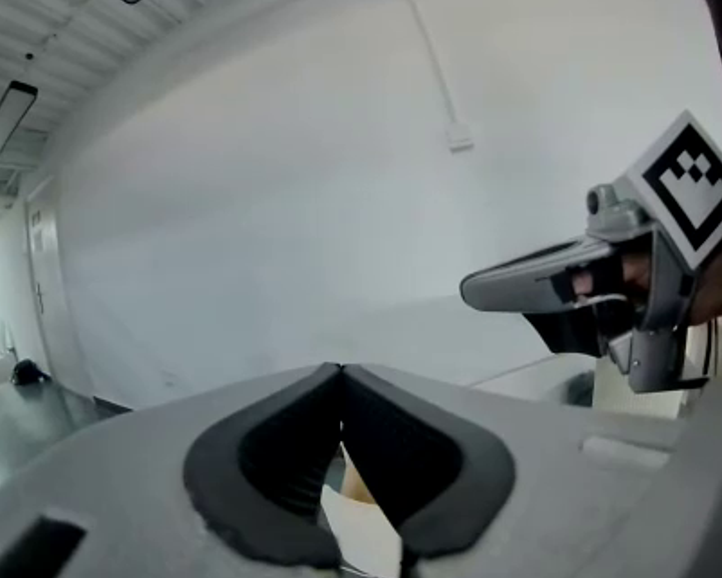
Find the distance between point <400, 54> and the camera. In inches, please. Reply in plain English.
Along the camera's viewing axis, point <400, 54> is 34.2 in out.

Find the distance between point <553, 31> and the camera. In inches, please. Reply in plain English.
Along the camera's viewing axis, point <553, 31> is 28.3 in out.

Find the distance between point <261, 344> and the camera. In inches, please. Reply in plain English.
Along the camera's viewing axis, point <261, 344> is 49.4 in out.

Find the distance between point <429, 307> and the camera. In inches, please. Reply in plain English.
Along the camera's viewing axis, point <429, 307> is 41.9 in out.

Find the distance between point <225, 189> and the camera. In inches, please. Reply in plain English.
Along the camera's viewing axis, point <225, 189> is 44.6 in out.

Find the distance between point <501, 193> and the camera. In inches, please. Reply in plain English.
Along the camera's viewing axis, point <501, 193> is 36.6 in out.

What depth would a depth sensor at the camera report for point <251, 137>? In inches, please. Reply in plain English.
Relative to the camera, point <251, 137> sits at a depth of 41.6 in.

